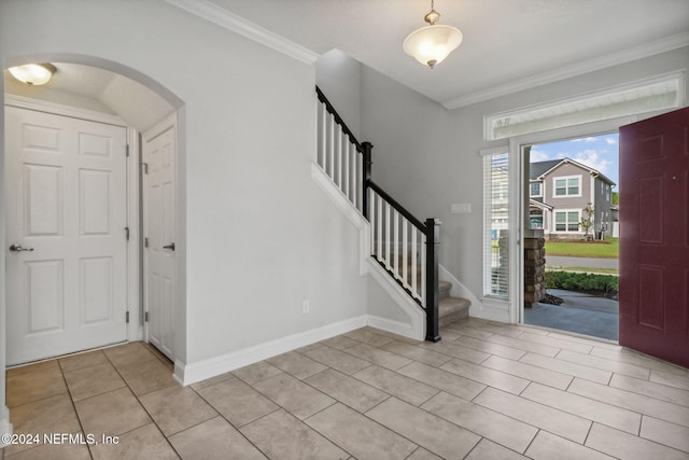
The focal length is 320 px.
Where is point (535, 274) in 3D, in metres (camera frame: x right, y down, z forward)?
(2.93, 0.68, 4.96)

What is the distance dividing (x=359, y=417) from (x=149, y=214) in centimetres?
275

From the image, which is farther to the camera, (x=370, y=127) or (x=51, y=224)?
(x=370, y=127)

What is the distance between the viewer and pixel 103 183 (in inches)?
125

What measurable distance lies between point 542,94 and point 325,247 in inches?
120

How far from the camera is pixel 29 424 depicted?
75.9 inches

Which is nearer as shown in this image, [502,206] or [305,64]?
[305,64]

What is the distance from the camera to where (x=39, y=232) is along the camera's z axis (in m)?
2.82

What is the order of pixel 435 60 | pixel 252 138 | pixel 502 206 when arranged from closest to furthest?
pixel 435 60
pixel 252 138
pixel 502 206

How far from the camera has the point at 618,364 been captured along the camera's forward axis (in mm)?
2826

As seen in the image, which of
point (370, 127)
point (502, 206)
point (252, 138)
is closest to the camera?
point (252, 138)

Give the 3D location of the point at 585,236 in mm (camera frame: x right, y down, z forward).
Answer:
(4896, 131, 6598)

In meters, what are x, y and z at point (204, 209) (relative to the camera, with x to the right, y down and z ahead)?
(-1.10, -0.16, 2.54)

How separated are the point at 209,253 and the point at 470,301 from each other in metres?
3.35

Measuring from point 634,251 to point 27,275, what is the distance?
18.1ft

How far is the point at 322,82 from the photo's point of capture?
4961 mm

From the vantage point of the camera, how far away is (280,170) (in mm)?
3043

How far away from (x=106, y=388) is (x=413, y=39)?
3316 mm

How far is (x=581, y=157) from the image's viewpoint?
5035 millimetres

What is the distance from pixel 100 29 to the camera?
2.07 meters

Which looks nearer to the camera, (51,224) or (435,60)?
(435,60)

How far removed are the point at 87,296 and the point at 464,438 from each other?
340 centimetres

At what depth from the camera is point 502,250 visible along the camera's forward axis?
4.12 m
